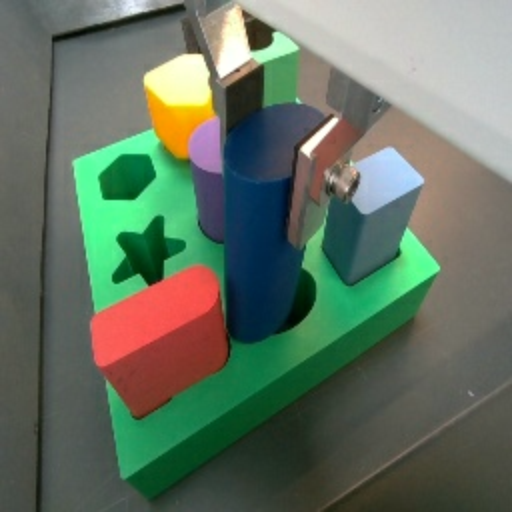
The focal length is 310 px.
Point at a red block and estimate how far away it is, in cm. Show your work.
Position in the image: (169, 337)
Edge pixels: (142, 293), (188, 384)
Apparent span = √((188 - 142)² + (384 - 293)²) = 102 px
Physical span ≈ 5.3 cm
Depth = focal length · physical span / apparent span = 310 · 5.3 / 102 = 16.1 cm
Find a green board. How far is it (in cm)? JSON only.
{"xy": [157, 451], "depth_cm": 17.2}
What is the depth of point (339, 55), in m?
0.07
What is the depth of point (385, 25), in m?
0.06
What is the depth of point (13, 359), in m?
0.23
